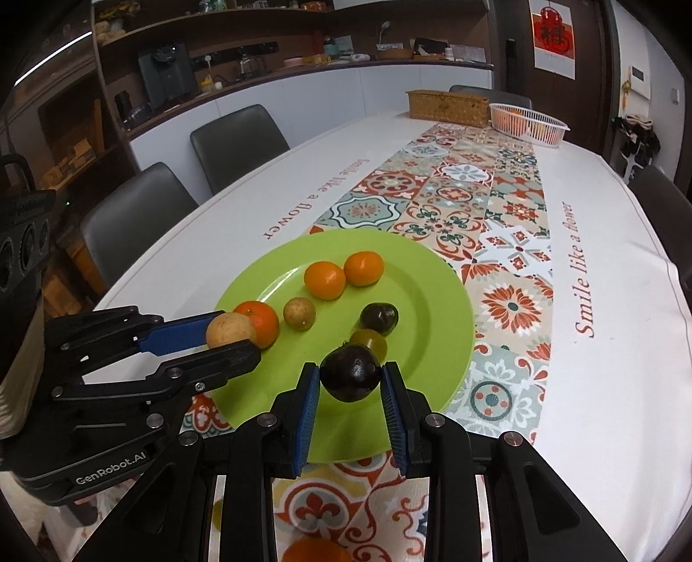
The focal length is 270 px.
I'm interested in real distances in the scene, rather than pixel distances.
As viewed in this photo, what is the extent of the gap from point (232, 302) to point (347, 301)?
0.107 meters

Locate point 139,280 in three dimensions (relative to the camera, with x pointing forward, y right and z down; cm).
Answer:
(33.0, -33.8, -2.8)

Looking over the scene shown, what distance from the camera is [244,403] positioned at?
6.58 inches

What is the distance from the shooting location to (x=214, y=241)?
352 mm

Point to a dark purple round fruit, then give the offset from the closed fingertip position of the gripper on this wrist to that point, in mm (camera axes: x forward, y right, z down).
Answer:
(351, 373), offset (-16, 0, -3)

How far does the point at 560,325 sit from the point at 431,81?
177.3 cm

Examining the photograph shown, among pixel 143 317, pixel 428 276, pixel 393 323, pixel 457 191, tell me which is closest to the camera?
pixel 143 317

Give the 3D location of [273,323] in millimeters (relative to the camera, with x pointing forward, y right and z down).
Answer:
(199, -59, 20)

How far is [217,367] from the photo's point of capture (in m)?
0.108

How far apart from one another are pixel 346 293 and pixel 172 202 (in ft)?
2.449

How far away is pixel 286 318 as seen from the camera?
0.203 meters

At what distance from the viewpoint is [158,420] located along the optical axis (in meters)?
0.068

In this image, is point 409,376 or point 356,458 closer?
point 356,458

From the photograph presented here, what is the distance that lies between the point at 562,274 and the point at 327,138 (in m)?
0.647

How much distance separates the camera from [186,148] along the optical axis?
734mm

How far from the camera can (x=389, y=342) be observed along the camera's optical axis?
197 mm

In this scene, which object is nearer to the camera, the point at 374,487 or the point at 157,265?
the point at 374,487

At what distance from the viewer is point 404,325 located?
0.204 metres
